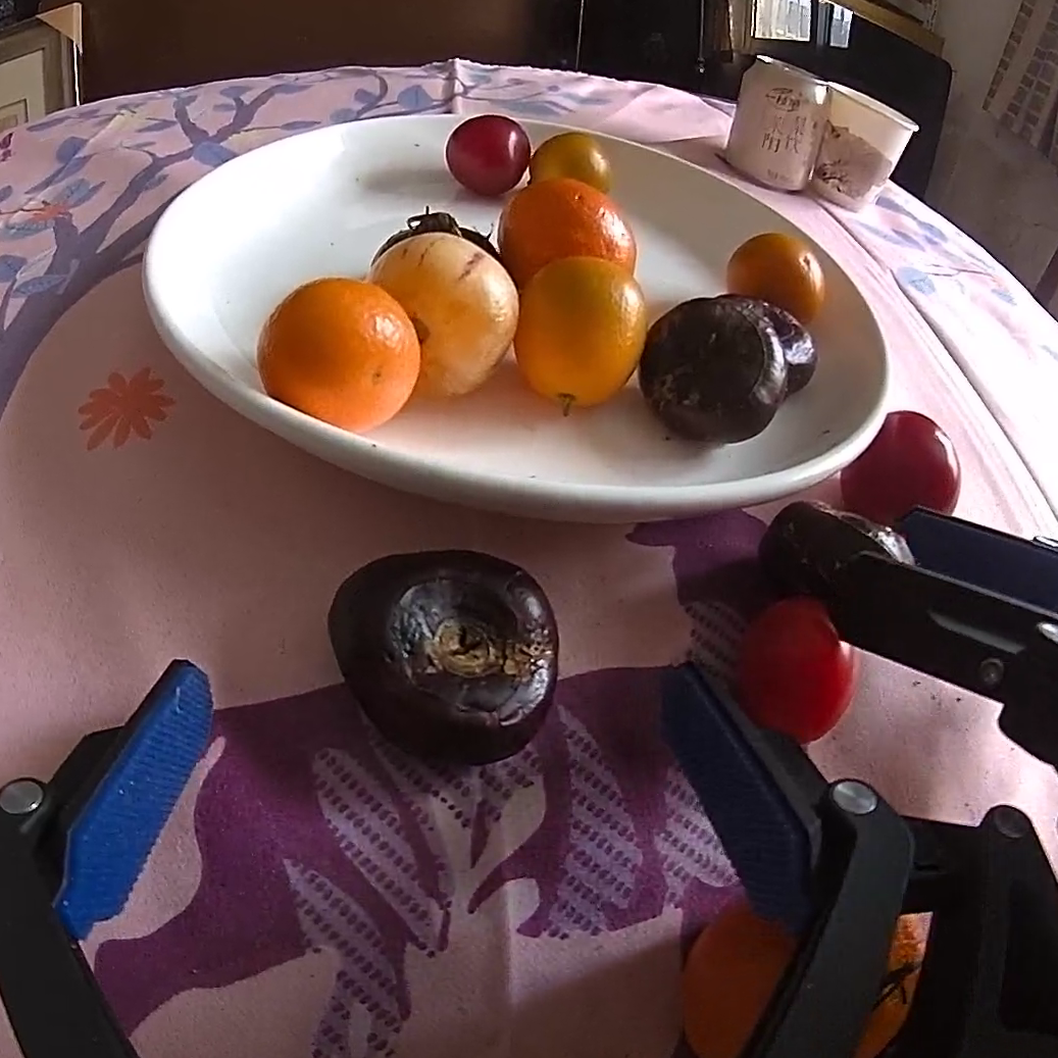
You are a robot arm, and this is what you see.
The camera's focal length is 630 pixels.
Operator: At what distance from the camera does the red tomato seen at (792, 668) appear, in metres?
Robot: 0.113 m.
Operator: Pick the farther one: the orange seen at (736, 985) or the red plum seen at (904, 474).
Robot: The red plum.
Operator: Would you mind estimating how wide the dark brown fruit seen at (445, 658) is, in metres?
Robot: 0.042 m.
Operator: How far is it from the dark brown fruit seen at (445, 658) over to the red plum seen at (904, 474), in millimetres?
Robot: 138 mm.
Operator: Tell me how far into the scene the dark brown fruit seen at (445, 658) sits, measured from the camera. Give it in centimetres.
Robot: 11.1 cm.
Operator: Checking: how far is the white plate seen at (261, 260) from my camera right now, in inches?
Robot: 8.2 in.
